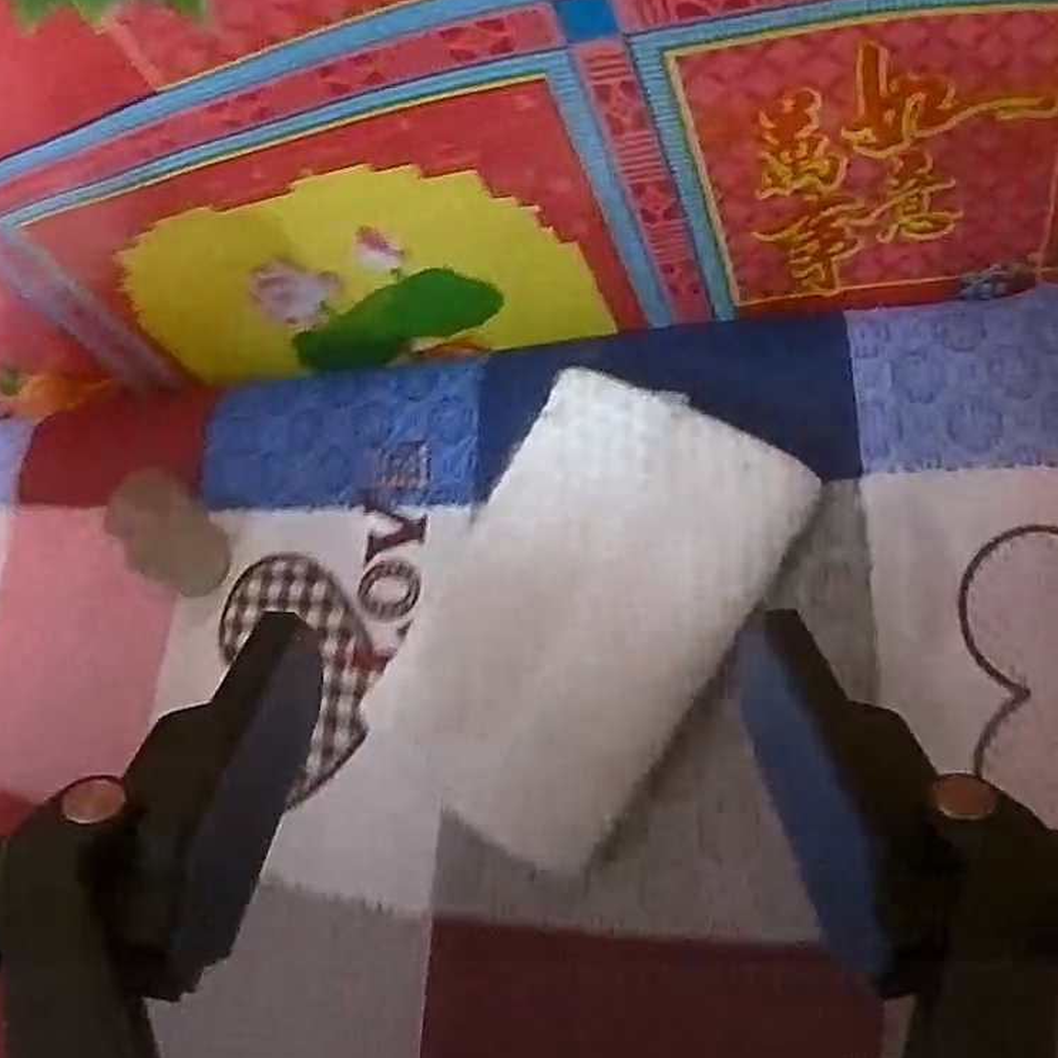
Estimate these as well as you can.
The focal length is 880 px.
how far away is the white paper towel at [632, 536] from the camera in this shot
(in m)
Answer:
The white paper towel at [632, 536] sits about 0.141 m away.
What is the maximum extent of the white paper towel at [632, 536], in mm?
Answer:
Looks like 79 mm.
